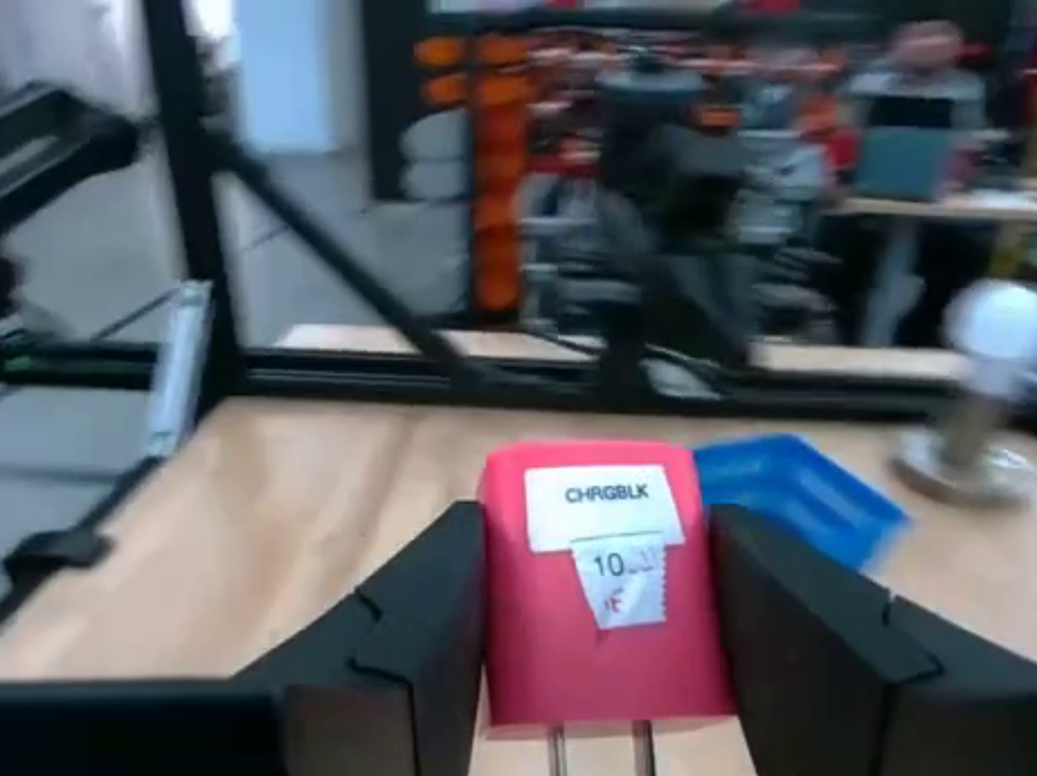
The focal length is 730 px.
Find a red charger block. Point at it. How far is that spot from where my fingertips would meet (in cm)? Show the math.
Where the fingertips would meet: at (596, 532), depth: about 10.9 cm
Red charger block: at (574, 493), depth: about 9.6 cm
Ahead = object depth - fingertip depth = 9.6 - 10.9 = -1.3 cm
Right of the fingertips: about -0.4 cm
Down from the fingertips: about -0.7 cm
Total distance = sqrt(ahead^2 + right^2 + down^2) = sqrt((-1.3)^2 + (-0.4)^2 + (-0.7)^2) = 1.5 cm
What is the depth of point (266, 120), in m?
4.475
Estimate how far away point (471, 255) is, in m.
2.559
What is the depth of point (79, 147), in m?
0.732
